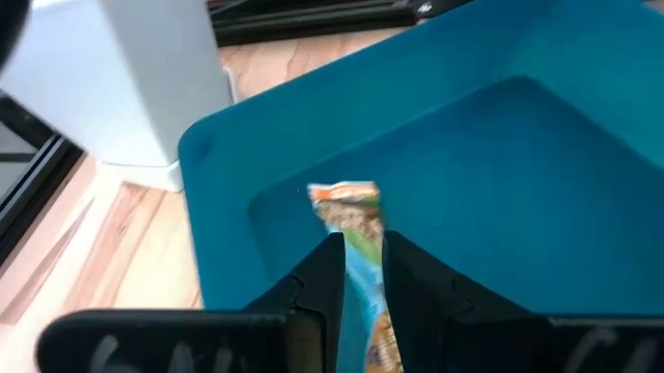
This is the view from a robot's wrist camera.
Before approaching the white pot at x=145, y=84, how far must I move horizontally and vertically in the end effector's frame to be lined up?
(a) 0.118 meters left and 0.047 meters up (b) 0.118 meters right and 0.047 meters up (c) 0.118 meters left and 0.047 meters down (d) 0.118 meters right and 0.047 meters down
a
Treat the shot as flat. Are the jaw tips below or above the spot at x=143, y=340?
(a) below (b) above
b
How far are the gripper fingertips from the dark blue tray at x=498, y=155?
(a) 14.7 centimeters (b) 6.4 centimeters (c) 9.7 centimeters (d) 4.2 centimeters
a
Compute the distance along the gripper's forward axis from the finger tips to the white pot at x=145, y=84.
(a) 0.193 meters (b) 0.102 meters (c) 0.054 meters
b
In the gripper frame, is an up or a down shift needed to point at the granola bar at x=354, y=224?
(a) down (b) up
a
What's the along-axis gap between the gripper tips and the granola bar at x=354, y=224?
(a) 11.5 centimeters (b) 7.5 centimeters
b
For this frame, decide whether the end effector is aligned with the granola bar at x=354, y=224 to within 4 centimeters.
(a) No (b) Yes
b
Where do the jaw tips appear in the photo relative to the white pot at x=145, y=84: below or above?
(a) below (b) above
a
